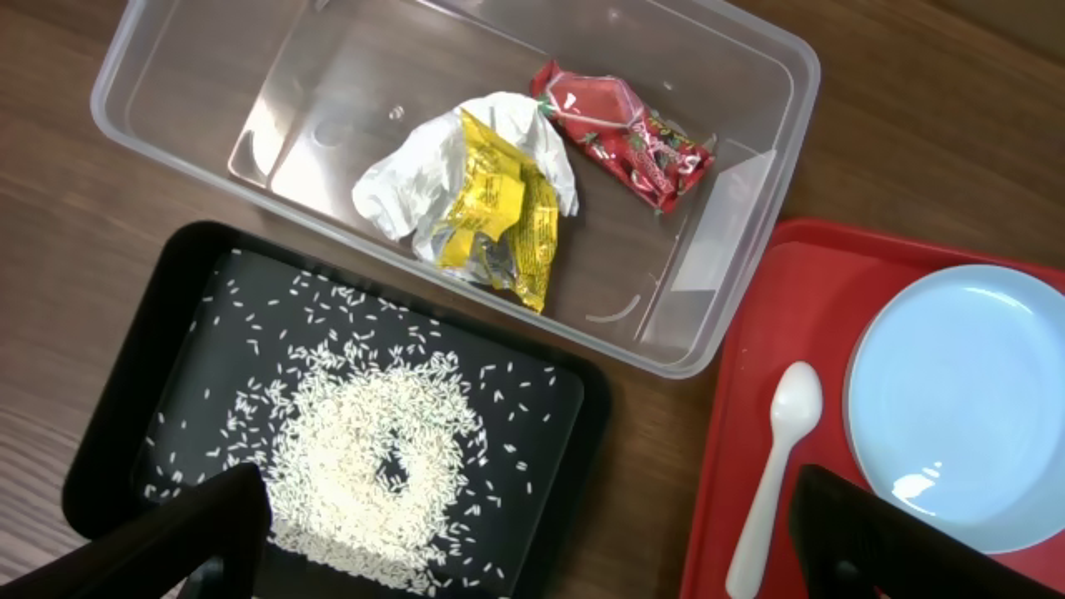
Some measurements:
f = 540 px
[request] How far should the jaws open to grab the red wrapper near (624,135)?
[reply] 4.5 centimetres.
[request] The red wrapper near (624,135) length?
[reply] 12.0 centimetres.
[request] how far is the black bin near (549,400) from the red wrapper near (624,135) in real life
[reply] 17.3 centimetres.
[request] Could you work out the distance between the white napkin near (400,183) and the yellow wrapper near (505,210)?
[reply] 6.7 centimetres.
